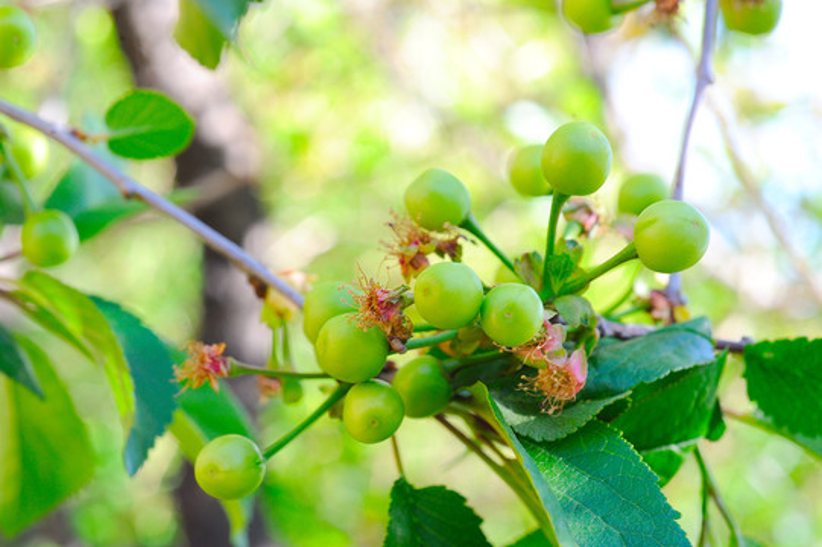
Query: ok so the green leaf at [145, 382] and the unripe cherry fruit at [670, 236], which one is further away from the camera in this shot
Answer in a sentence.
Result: Of the green leaf at [145, 382] and the unripe cherry fruit at [670, 236], the one farther from the camera is the green leaf.
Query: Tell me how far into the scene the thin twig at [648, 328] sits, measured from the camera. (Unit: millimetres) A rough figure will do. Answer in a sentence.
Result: The estimated depth of the thin twig at [648, 328] from the camera is 176 millimetres.
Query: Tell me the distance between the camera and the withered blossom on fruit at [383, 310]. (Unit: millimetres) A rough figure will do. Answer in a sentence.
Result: The camera sees the withered blossom on fruit at [383, 310] at a depth of 151 millimetres.
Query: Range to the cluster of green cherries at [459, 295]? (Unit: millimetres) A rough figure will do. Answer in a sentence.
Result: The cluster of green cherries at [459, 295] sits 145 millimetres from the camera.
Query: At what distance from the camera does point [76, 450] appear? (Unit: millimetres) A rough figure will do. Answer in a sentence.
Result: Looking through the camera, point [76, 450] is about 222 millimetres away.
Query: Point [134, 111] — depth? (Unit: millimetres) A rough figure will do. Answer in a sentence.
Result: In camera coordinates, point [134, 111] has a depth of 198 millimetres.
